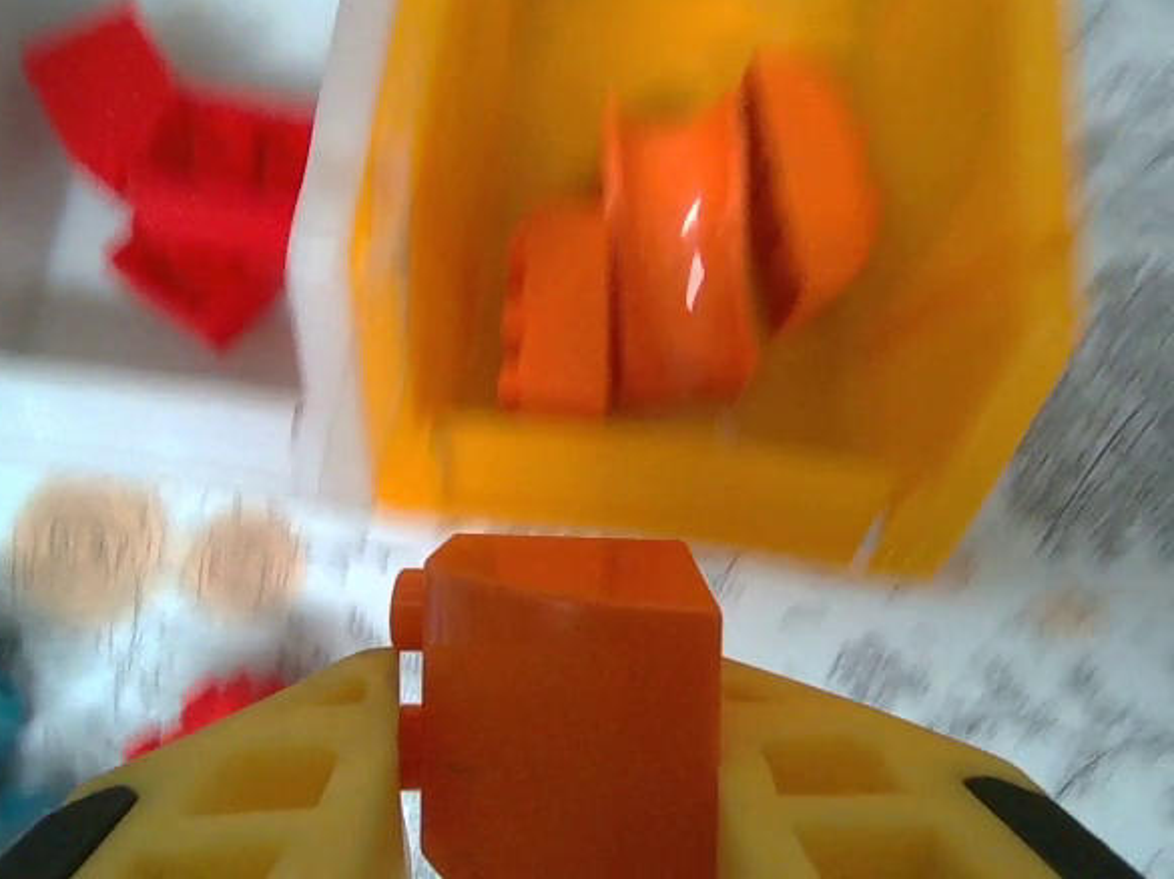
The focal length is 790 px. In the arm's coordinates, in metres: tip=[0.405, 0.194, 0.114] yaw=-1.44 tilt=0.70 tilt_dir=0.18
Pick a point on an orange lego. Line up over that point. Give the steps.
Orange lego: pixel (572, 719)
Spot straight below the gripper: (547, 695)
Error right in the image ≈ 0.003 m
Error up in the image ≈ 0.002 m
Image right, in the arm's axes = (cos(yaw), sin(yaw)) = (cos(-1.44), sin(-1.44)) = (0.130, -0.991)
Image up, in the arm's axes = (-sin(yaw), cos(yaw)) = (0.991, 0.130)
Move = error right · image right + error up · image up = 0.003 · (0.130, -0.991) + 0.002 · (0.991, 0.130) = (0.002, -0.003) m
New position = tip + move = (0.405, 0.194) + (0.002, -0.003) = (0.407, 0.191) m
Length of the move = √(0.002² + (-0.003)²) = 0.004 m
Lined up before the move (within 0.02 m)? 0.004 < 0.02, so yes
